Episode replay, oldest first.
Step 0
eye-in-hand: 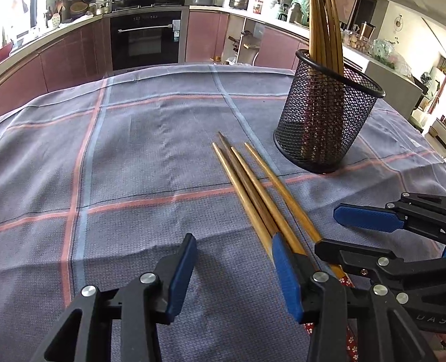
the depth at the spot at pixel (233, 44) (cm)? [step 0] 161.3
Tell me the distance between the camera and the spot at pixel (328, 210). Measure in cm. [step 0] 15.7
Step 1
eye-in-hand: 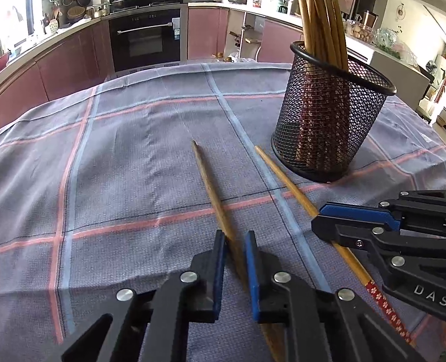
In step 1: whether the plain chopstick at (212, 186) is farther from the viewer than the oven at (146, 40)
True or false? False.
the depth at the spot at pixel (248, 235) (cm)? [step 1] 11.6
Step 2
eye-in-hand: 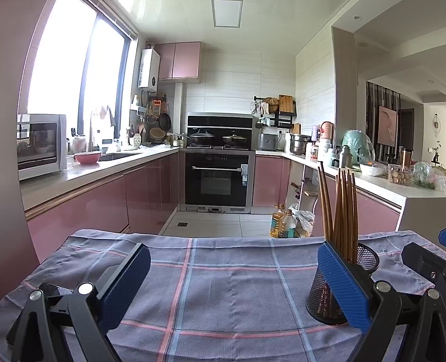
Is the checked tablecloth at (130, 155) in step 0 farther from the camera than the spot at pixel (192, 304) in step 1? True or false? True.
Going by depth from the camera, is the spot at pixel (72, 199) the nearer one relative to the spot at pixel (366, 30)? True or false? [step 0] True.
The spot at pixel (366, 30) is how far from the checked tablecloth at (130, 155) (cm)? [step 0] 135.7
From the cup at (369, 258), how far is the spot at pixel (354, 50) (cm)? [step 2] 220.8
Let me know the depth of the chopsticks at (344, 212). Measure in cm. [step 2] 26.6
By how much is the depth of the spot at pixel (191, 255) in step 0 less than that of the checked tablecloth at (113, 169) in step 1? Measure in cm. 5.1
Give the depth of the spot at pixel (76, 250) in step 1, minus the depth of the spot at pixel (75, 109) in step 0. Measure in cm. -10.1
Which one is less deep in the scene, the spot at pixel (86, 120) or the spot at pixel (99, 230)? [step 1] spot at pixel (99, 230)
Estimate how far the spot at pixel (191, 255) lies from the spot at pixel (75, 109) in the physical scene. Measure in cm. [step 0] 24.5
